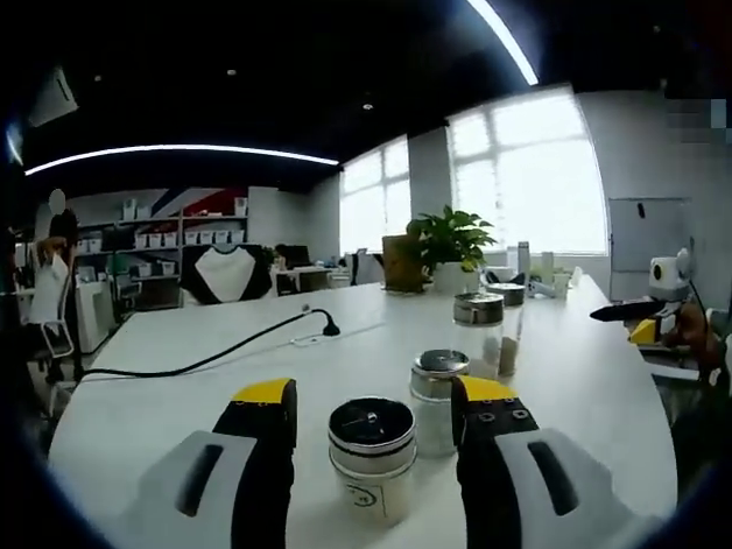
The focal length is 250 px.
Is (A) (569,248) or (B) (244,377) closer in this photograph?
(B) (244,377)

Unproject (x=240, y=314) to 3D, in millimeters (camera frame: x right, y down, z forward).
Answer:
(-392, 123, 693)

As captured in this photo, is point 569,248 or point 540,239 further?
point 540,239

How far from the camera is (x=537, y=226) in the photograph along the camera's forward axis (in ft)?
6.17

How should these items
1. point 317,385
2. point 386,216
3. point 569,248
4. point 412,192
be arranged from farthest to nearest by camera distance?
point 386,216
point 412,192
point 569,248
point 317,385

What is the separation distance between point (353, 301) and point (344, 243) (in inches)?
131.89

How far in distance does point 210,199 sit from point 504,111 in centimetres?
489.7

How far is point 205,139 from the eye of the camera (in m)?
2.56

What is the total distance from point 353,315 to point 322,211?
4.23 m

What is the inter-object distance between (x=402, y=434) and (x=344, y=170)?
442.8 cm

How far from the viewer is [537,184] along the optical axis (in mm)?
1810

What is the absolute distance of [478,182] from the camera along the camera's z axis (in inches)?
90.51

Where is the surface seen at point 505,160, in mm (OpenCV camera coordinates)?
(1407, -1167, 2023)

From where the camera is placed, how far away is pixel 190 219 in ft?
11.89

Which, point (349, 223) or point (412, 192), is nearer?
point (412, 192)

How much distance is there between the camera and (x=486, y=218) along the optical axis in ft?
7.49

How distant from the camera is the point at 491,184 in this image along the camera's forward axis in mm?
2195

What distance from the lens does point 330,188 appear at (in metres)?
4.36

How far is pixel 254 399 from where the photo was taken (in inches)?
3.29

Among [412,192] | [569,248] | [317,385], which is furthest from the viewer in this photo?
[412,192]

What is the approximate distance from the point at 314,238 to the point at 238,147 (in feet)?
8.14

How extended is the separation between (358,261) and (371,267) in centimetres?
16.0

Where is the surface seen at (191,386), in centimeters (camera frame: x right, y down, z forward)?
(-24.3, 15.4, 25.2)
